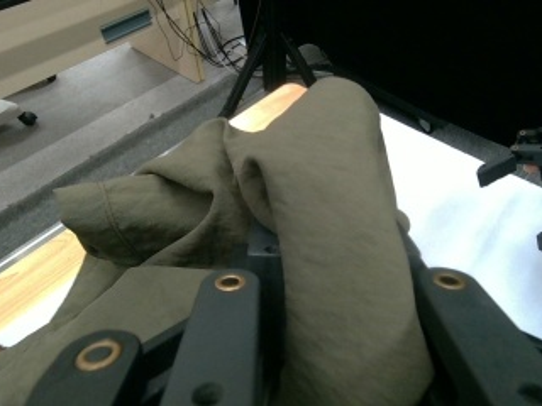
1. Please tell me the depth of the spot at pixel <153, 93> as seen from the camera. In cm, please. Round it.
Roughly 176 cm.
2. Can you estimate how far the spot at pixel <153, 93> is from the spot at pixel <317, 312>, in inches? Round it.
Roughly 74 in.
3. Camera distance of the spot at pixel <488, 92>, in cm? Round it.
Roughly 123 cm.
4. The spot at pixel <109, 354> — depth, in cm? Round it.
Roughly 6 cm.
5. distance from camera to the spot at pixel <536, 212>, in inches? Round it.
Roughly 20 in.
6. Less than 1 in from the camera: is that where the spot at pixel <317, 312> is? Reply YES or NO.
NO.
